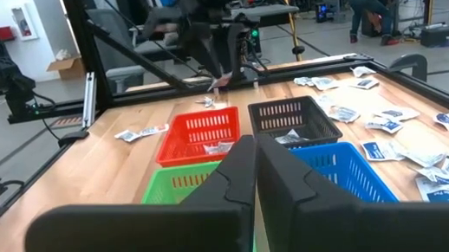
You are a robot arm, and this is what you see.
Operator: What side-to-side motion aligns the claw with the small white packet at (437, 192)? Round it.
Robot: Roughly 22 cm right.
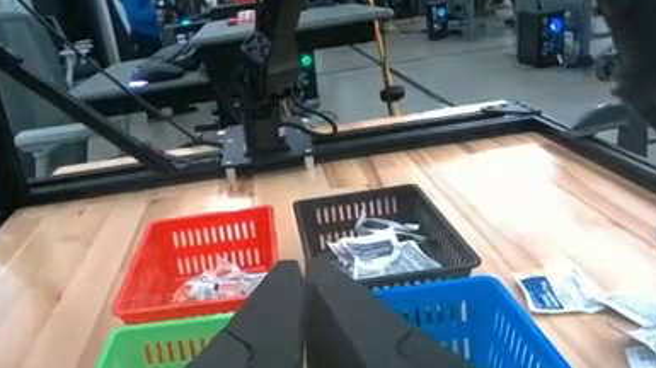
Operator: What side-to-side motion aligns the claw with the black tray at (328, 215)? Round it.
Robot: Roughly 5 cm right.
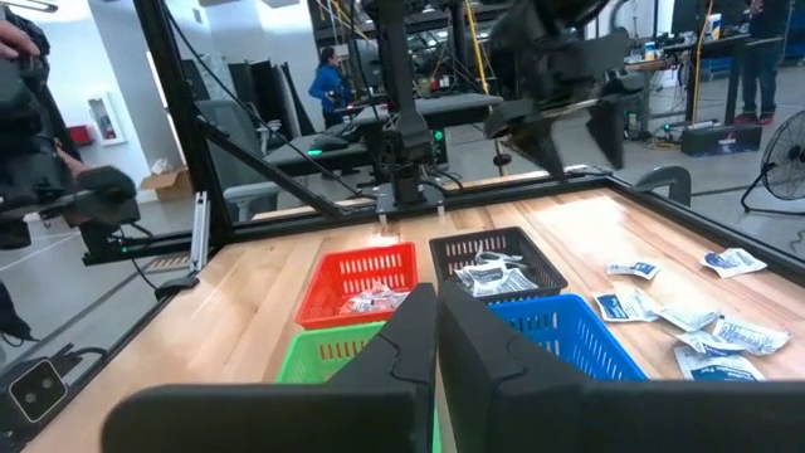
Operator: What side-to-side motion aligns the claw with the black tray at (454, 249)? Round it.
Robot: Roughly 5 cm right.
